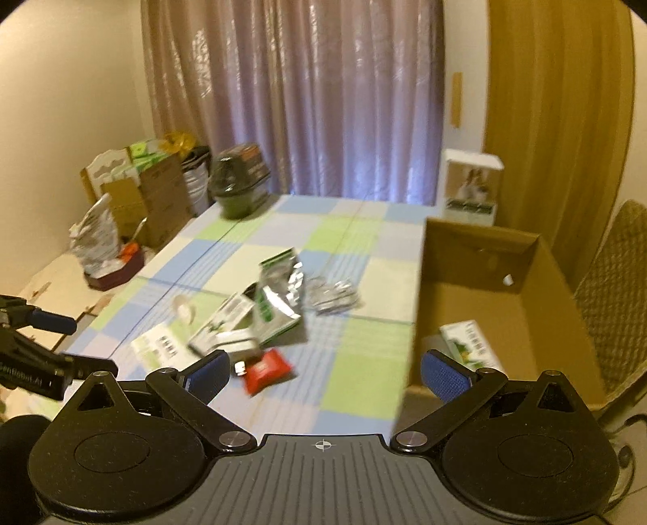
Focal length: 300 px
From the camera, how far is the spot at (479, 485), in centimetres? Approximately 4.0 centimetres
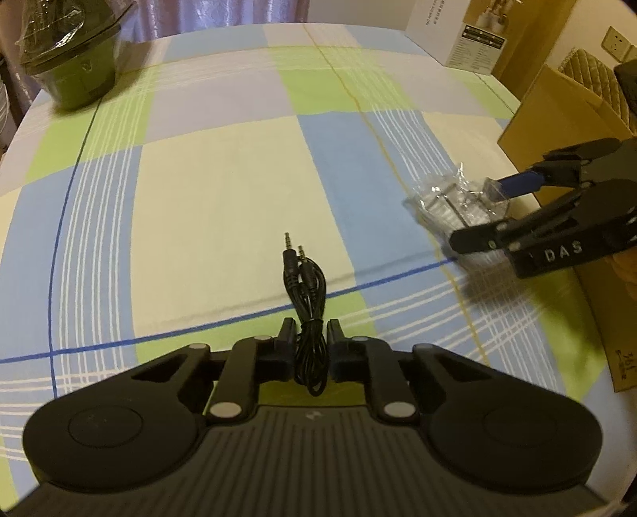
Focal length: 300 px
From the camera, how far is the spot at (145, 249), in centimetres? Approximately 17.7 centimetres
